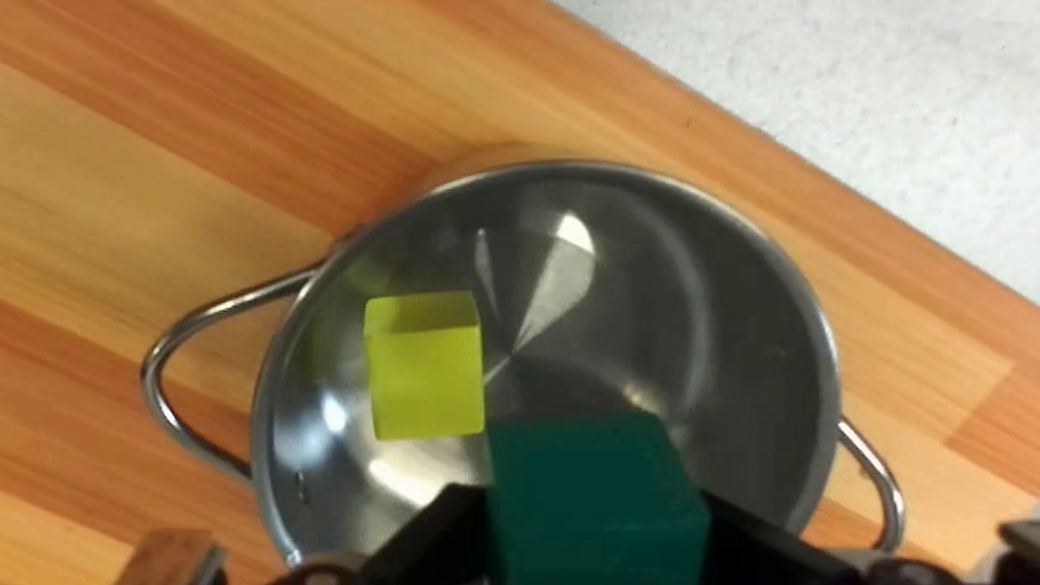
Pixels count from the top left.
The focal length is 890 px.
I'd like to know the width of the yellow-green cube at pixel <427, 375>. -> 2.8 cm
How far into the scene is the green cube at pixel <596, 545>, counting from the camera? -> 13.2 cm
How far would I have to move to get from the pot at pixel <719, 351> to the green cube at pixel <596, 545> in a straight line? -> 10.9 cm
